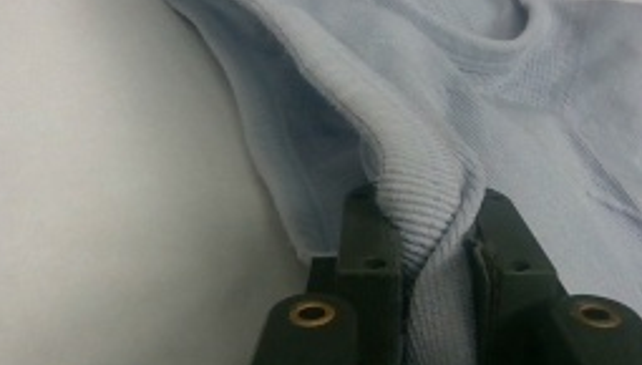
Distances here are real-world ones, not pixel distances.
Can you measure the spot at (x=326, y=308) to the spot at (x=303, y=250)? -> 8.4 centimetres
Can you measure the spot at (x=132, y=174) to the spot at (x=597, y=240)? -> 15.0 centimetres
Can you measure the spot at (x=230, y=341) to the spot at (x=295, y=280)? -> 2.5 centimetres
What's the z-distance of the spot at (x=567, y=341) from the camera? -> 6.4 centimetres
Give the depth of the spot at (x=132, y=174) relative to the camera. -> 16.4 centimetres
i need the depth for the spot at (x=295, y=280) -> 15.6 centimetres
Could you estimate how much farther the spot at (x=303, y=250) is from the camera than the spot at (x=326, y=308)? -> 8.4 centimetres
